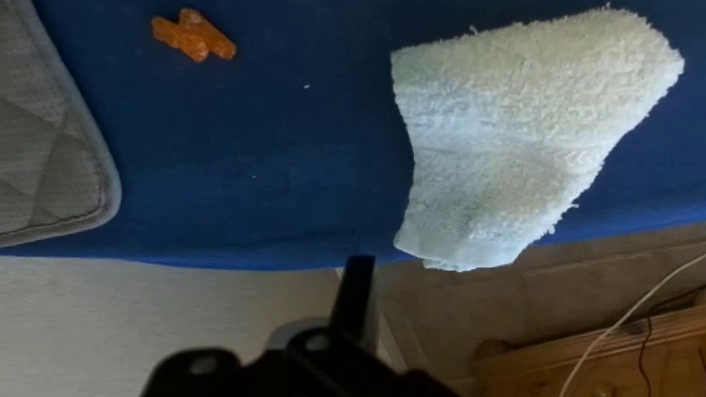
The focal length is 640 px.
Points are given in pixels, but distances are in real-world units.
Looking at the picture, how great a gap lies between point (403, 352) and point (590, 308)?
459 millimetres

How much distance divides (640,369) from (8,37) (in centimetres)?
125.8

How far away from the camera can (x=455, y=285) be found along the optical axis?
55.11 inches

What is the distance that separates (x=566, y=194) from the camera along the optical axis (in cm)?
29.0

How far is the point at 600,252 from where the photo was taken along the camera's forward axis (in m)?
1.275

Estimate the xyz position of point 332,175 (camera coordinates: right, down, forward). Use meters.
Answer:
(-0.011, -0.012, 0.352)

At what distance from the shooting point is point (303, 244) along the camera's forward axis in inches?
14.93

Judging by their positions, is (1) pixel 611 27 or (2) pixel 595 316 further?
(2) pixel 595 316

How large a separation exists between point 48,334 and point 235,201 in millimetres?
508

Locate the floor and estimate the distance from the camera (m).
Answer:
(445, 307), 1.438 m

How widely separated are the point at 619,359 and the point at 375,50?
1183 mm

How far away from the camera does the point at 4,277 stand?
73.6 cm

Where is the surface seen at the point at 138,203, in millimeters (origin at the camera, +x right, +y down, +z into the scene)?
(-124, 3, 393)

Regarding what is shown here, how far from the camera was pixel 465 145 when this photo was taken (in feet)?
0.984

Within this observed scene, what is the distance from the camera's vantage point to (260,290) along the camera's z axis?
3.623 ft

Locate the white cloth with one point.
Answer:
(506,133)

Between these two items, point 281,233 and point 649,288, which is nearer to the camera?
point 281,233

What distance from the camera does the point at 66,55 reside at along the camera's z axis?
1.163 ft

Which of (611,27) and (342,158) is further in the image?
(342,158)
